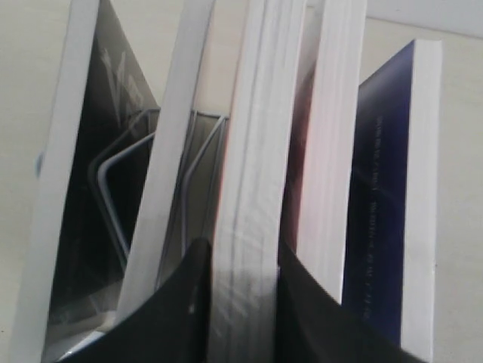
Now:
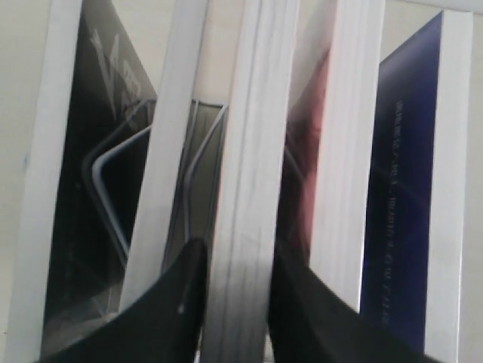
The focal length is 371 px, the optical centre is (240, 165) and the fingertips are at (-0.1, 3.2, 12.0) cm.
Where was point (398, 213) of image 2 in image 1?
[379, 216]
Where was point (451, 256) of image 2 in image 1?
[425, 255]
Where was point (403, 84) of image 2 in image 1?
[382, 101]
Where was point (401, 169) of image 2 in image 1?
[380, 176]
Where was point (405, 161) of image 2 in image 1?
[385, 169]
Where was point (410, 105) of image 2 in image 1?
[389, 120]
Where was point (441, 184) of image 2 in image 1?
[415, 190]
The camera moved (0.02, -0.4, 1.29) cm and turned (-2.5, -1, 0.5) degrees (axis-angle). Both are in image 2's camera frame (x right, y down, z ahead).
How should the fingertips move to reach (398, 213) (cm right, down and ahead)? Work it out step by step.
Same point in image 1: (379, 216)
Lens distortion: small
Without the rotation = (379, 216) rotated by (2.5, 1, -0.5) degrees = (386, 199)
Shift in y = 199 - 213 = -14 px
Pixels from centre = 199 - 165 = 34 px
Depth = (focal length * move down - pixels from centre * move ahead) / shift = (371 * (-0.4) - 34 * 1.29) / (-14) = (-148.4 - 43.86) / (-14) = -192.26 / (-14) = 13.7 cm
Right of the camera = (x - centre x) * depth / focal length = (398 - 240) * 13.7 / 371 = 5.8 cm
Down from the camera = (y - centre y) * depth / focal length = (213 - 165) * 13.7 / 371 = 1.8 cm
Offset = (right, down, depth) - fingertips = (5.8, 1.8, 13.7) - (-0.1, 3.2, 12.0) = (5.9, -1.4, 1.7) cm
Between the fingers? no
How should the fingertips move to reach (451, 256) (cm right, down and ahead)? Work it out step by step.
Same point in image 1: (425, 255)
Lens distortion: small
Without the rotation = (425, 255) rotated by (2.5, 1, -0.5) degrees = (432, 237)
Shift in x = 432 - 451 = -19 px
Pixels from centre = 432 - 240 = 192 px
Depth = (focal length * move right - pixels from centre * move ahead) / shift = (371 * 0.02 - 192 * 1.29) / (-19) = (7.42 - 247.68) / (-19) = -240.26 / (-19) = 12.6 cm
Right of the camera = (x - centre x) * depth / focal length = (451 - 240) * 12.6 / 371 = 7.2 cm
Down from the camera = (y - centre y) * depth / focal length = (256 - 165) * 12.6 / 371 = 3.1 cm
Offset = (right, down, depth) - fingertips = (7.2, 3.1, 12.6) - (-0.1, 3.2, 12.0) = (7.3, -0.1, 0.6) cm
Between the fingers? no
